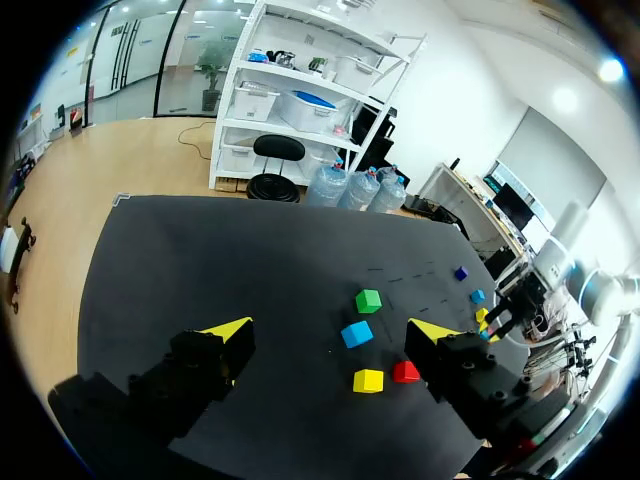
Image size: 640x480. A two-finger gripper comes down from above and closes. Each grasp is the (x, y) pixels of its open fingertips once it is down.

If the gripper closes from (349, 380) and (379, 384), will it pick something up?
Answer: Yes

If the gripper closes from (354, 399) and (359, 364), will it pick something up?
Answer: Yes

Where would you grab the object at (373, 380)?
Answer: [[339, 387], [383, 367]]

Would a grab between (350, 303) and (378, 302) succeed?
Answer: Yes

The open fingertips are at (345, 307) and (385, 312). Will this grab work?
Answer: Yes

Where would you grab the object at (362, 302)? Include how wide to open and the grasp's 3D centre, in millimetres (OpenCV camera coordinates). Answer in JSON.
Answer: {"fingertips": [[368, 288], [368, 322]], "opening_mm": 67, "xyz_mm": [67, 104, 349]}

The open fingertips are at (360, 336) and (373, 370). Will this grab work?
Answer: No

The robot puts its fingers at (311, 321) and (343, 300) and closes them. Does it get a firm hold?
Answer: No

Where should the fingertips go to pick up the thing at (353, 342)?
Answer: [[333, 325], [372, 346]]

